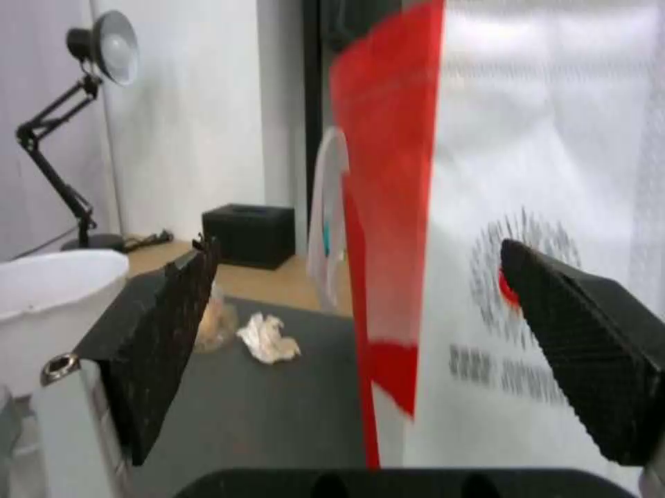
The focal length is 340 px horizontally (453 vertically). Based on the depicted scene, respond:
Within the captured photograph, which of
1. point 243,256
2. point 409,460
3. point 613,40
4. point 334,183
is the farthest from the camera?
point 243,256

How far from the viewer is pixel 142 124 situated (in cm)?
99.1

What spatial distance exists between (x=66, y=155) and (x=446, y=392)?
1.252m

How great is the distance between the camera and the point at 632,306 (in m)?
0.082

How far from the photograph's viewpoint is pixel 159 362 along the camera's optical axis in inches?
3.29

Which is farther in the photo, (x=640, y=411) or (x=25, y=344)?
(x=25, y=344)

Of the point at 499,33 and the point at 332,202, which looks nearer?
the point at 499,33

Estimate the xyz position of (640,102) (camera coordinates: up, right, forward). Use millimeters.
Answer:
(44, 123, 134)

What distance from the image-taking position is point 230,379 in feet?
1.430

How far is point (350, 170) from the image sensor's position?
0.736ft

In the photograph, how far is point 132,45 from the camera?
825 mm

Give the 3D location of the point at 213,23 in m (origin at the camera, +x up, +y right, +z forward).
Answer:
(0.436, -0.312, 0.860)

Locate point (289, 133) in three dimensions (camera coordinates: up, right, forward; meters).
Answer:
(0.257, -0.133, 1.000)

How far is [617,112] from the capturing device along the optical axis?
13.7cm

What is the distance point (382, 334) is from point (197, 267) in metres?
0.120

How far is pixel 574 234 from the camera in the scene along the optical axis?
145mm

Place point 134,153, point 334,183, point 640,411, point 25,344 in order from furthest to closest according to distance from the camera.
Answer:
point 134,153 > point 25,344 > point 334,183 > point 640,411

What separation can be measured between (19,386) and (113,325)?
0.488 metres

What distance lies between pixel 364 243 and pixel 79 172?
1.163 metres

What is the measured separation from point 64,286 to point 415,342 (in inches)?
24.46

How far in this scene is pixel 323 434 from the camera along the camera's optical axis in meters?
0.366

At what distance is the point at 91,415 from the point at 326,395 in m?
0.377

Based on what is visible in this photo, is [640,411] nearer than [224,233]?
Yes
